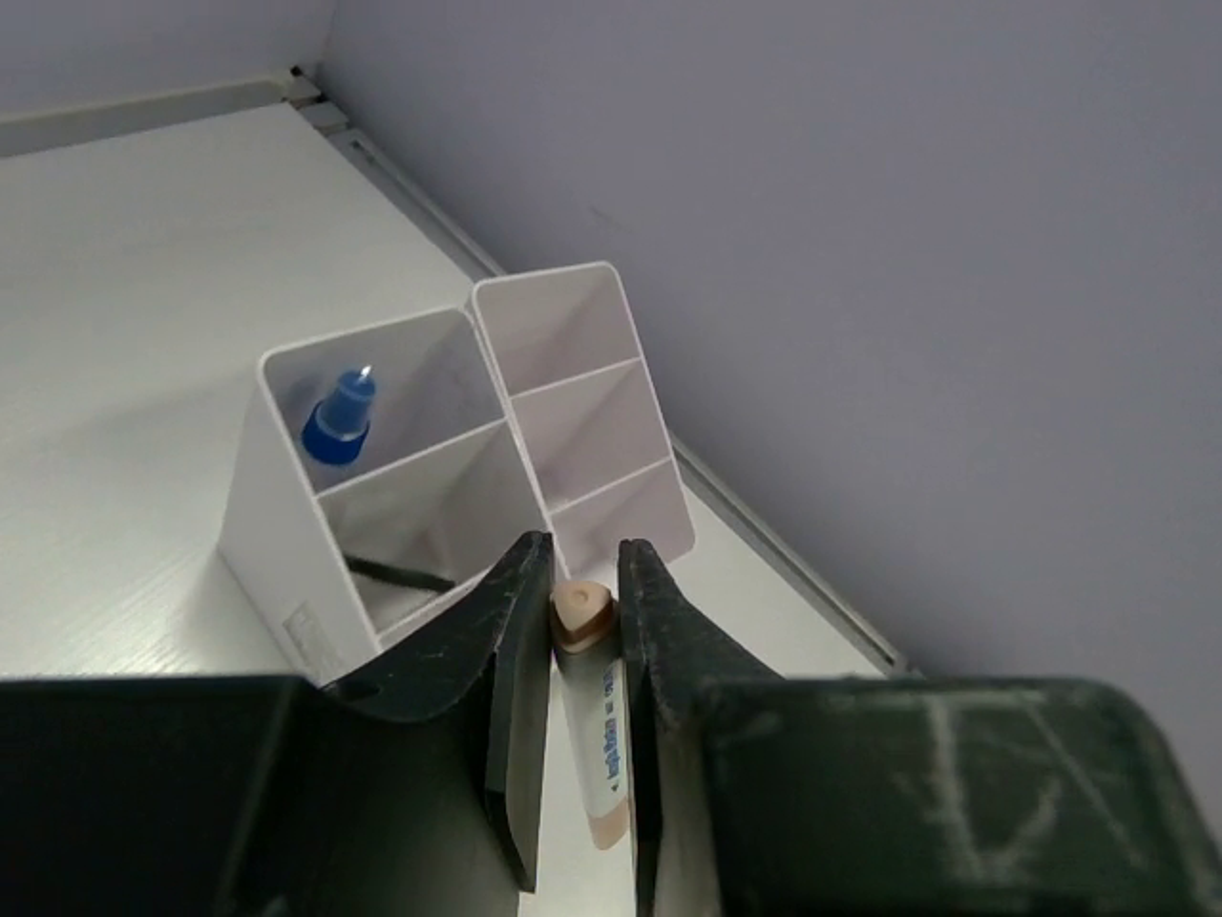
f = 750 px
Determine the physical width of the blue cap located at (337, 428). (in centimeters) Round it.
2 cm.

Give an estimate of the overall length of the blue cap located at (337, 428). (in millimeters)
40 mm.

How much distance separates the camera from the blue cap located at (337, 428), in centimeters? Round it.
27 cm.

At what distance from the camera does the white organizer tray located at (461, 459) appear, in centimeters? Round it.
32 cm.

